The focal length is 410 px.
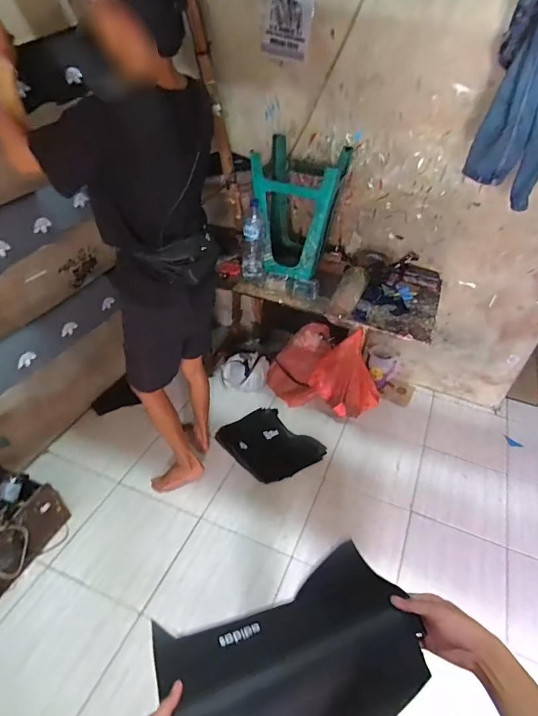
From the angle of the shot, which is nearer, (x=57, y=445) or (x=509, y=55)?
(x=509, y=55)

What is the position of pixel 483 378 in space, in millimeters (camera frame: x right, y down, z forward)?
(1148, 118, 2156)

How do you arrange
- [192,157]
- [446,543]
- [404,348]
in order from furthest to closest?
[404,348]
[446,543]
[192,157]

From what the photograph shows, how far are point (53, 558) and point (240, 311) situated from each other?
1.596 m

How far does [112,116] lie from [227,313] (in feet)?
5.269

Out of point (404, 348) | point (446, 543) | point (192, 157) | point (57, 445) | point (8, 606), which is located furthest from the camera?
point (404, 348)

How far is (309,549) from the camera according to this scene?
1.512 m

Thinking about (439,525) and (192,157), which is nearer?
(192,157)

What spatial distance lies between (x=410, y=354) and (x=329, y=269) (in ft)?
2.240

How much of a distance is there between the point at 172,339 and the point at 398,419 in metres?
1.184

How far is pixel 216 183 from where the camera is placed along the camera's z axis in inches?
83.39

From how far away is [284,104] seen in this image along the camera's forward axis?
189.8cm

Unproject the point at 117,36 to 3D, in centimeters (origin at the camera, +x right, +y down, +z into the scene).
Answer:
(-32.8, -69.3, 98.2)

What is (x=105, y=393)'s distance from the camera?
2136mm

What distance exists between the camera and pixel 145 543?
5.002 feet

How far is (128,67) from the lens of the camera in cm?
102.5

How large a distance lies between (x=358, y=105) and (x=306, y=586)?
6.085 feet

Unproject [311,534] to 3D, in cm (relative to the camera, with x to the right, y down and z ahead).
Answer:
(16.8, 70.5, 155.9)

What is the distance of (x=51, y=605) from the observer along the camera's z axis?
4.444 ft

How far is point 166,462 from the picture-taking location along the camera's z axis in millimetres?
1782

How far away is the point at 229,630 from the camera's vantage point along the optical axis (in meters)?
0.576

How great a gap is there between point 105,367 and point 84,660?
4.212 feet

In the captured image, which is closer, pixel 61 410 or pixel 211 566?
pixel 211 566
